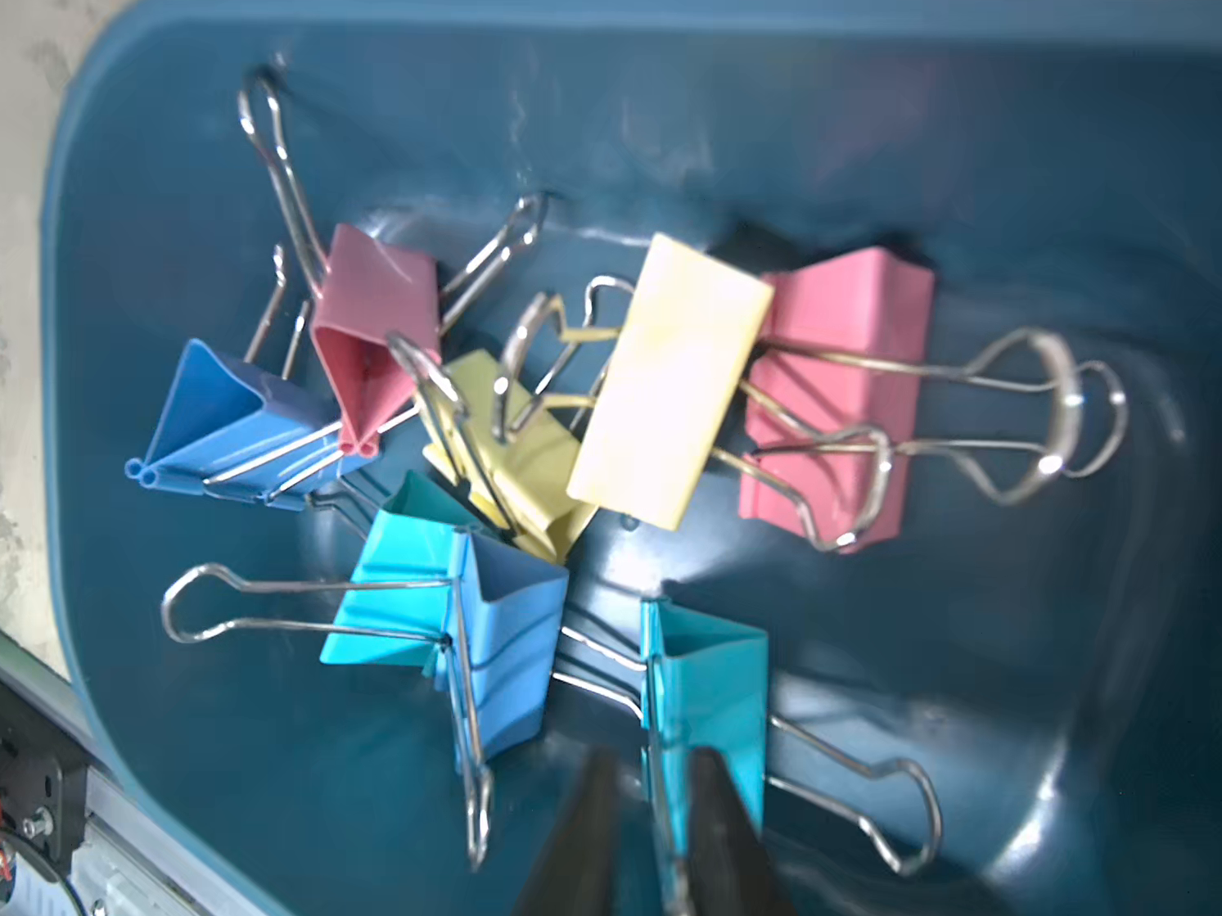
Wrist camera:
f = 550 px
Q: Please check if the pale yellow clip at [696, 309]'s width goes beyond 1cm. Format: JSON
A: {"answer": true}
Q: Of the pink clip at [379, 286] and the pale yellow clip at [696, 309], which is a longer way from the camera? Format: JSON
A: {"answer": "pink clip"}
